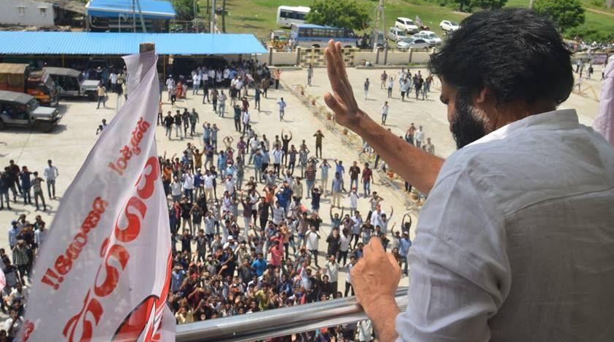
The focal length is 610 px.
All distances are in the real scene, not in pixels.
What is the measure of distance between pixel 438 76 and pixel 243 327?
32.9 inches

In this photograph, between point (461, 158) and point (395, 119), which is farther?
point (395, 119)

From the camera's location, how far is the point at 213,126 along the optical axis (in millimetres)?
20357

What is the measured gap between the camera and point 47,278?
6.35ft

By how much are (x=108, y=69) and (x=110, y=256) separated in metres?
27.9

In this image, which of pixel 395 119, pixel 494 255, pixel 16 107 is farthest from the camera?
pixel 395 119

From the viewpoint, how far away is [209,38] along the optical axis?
105 ft

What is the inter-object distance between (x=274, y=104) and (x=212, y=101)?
283cm

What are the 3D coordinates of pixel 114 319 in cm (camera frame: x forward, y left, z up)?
(199, 63, -49)

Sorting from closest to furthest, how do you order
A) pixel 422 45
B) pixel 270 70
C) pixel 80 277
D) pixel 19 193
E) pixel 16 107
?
pixel 80 277, pixel 19 193, pixel 16 107, pixel 270 70, pixel 422 45

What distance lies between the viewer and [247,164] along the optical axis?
1969cm

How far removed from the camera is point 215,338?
5.36ft

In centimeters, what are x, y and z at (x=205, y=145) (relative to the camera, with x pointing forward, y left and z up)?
(1899, 318, 79)

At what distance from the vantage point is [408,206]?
685 inches

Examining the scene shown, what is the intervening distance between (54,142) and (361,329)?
61.2 feet

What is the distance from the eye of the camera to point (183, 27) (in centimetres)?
4654

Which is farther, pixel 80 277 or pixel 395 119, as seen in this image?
pixel 395 119

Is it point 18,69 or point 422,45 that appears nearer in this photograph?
point 18,69

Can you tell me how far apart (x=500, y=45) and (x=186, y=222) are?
14249mm

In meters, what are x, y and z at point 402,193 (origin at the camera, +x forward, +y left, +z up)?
(17.90, -2.81, -0.68)

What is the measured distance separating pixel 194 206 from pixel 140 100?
1199cm

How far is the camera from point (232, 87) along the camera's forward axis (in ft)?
90.4

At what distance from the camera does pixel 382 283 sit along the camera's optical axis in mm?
1511
